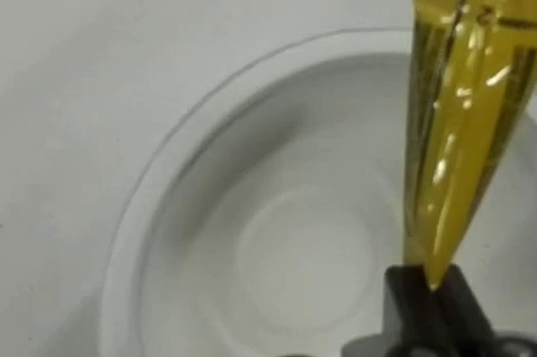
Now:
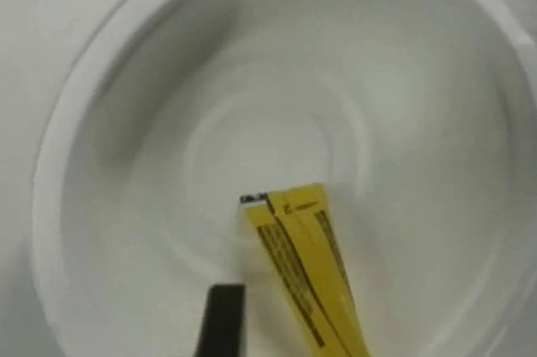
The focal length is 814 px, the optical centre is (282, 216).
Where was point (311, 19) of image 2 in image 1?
[373, 131]
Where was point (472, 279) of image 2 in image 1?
out of view
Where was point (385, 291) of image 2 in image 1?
out of view
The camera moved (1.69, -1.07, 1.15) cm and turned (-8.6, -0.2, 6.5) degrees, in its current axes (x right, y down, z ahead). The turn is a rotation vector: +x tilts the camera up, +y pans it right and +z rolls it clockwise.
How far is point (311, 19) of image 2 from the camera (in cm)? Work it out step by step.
Match in image 1: (373, 131)
Lens distortion: small
With the camera's turn undone = (373, 131) rotated by (8.6, 0.2, -6.5) degrees = (361, -6)
Shift in x = 361 − 311 = 50 px
Pixels from centre = 361 − 282 = 79 px
Depth = (focal length × move right − pixels from centre × move ahead) / shift = (814 × 1.69 − 79 × 1.15) / 50 = (1375.66 − 90.85) / 50 = 1284.81 / 50 = 25.7 cm
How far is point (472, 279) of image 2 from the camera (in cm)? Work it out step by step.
Match in image 1: out of view, so can't triangulate
Depth ≈ 26.0 cm
